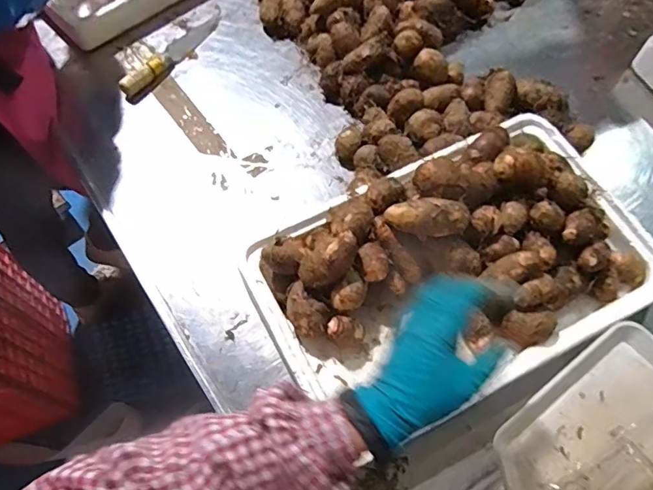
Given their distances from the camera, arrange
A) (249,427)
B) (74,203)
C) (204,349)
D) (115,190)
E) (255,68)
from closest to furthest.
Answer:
1. (249,427)
2. (204,349)
3. (115,190)
4. (255,68)
5. (74,203)

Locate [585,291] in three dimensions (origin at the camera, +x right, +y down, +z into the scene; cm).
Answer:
(30.4, 5.9, 57.7)

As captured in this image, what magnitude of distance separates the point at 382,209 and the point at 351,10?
1.266 ft

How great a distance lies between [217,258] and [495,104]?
18.09 inches

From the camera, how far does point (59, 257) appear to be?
1.360 meters

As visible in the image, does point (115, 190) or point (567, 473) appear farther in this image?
point (115, 190)

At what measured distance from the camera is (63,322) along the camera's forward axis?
1358 mm

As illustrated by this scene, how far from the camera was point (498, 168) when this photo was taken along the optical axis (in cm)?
56.7

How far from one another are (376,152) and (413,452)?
15.52 inches

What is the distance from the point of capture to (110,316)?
1.386m

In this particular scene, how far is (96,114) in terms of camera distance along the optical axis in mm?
780

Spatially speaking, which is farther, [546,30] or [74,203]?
[74,203]

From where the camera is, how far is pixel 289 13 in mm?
832

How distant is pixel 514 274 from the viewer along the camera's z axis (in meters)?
0.540

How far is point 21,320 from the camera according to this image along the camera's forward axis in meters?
1.095

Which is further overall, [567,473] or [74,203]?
[74,203]

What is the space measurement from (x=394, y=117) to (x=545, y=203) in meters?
0.262

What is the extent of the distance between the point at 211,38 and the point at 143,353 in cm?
91.7

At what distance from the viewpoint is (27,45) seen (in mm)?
711

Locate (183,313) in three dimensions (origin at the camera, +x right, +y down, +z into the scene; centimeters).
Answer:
(-18.4, 9.1, 60.2)

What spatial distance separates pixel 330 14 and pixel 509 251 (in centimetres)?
47.5

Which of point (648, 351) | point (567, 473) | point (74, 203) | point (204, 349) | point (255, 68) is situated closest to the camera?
point (567, 473)

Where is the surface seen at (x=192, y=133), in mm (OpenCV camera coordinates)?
(-202, -159, 743)
